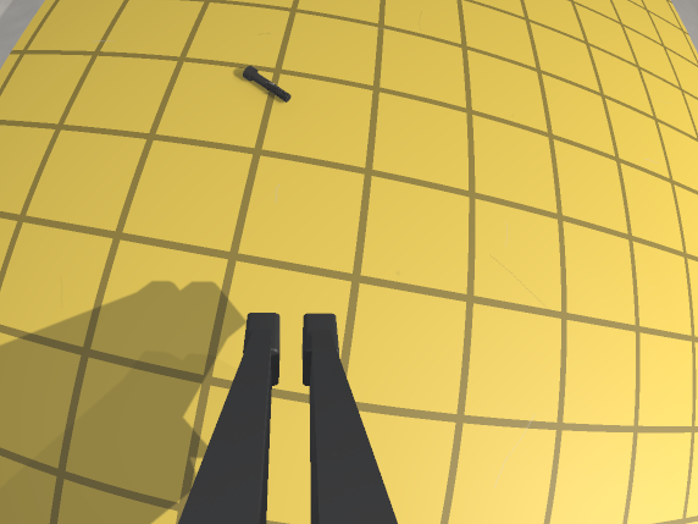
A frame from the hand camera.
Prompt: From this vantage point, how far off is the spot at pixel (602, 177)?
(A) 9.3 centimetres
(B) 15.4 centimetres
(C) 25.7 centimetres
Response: C

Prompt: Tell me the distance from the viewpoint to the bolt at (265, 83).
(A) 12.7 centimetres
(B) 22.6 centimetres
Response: B

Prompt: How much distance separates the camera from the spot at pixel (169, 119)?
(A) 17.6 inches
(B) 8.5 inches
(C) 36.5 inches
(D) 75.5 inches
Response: B

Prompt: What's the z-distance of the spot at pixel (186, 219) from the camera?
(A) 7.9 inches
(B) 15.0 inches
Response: A

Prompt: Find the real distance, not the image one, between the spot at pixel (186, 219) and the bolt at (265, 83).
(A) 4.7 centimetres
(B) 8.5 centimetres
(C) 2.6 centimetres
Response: B

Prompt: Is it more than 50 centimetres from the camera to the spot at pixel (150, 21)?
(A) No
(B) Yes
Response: A

